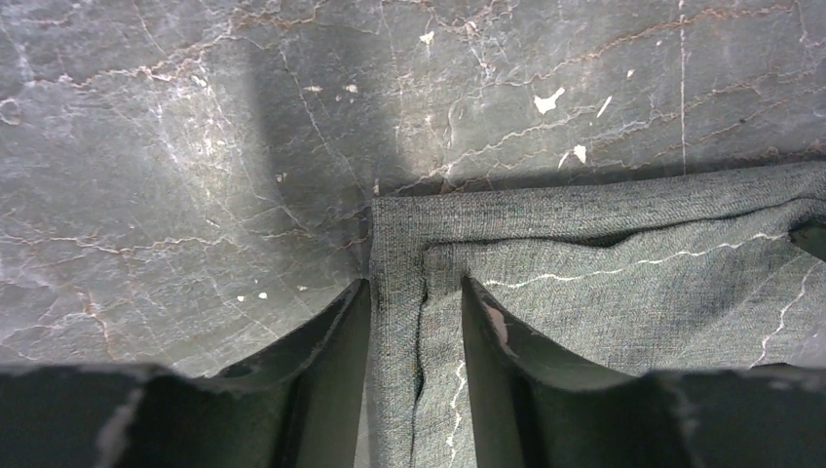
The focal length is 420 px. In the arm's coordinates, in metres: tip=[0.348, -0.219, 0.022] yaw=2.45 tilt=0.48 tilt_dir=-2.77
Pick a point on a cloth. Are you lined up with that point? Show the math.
Cloth: at (652, 270)
Going straight down, the gripper lands at: (412, 284)
Error right in the image ≈ 0.108 m
Error up in the image ≈ -0.012 m, after correcting for the viewing angle (in raw pixels, the point is above the landing spot)
Image right, in the arm's axes = (cos(yaw), sin(yaw)) = (cos(2.45), sin(2.45)) = (-0.770, 0.638)
Image up, in the arm's axes = (-sin(yaw), cos(yaw)) = (-0.638, -0.770)
Move = error right * image right + error up * image up = 0.108 * (-0.770, 0.638) + (-0.012) * (-0.638, -0.770) = (-0.076, 0.078) m
Goal = tip + move = (0.348, -0.219) + (-0.076, 0.078) = (0.272, -0.141) m
Distance to move = sqrt((-0.076)^2 + 0.078^2) = 0.109 m
Lined up (within 0.02 m)? 0.109 >= 0.02, so no
